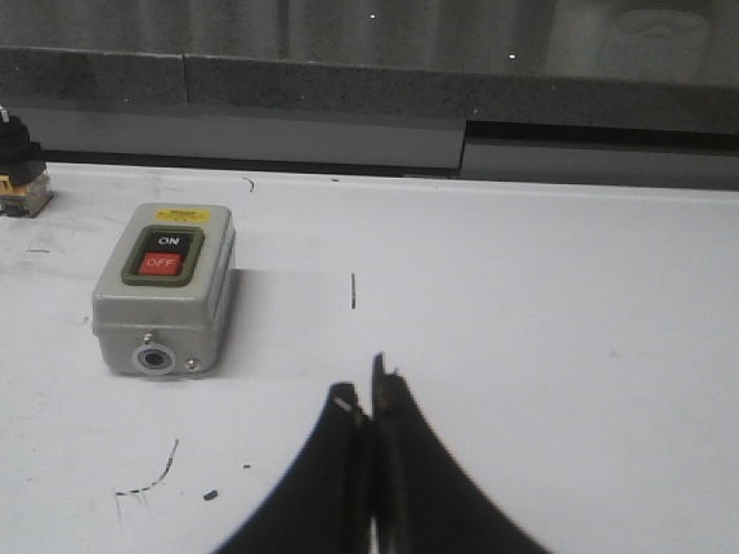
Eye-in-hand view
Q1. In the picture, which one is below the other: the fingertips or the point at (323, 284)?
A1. the fingertips

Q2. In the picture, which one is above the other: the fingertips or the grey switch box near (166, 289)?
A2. the grey switch box near (166, 289)

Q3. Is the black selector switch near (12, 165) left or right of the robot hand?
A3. left

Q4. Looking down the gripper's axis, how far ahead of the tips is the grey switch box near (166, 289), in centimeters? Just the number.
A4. 18.4

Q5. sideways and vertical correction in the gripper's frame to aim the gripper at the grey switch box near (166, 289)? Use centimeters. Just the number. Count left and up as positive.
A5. [9.7, -5.2]

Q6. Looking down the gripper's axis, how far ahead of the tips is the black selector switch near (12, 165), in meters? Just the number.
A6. 0.324

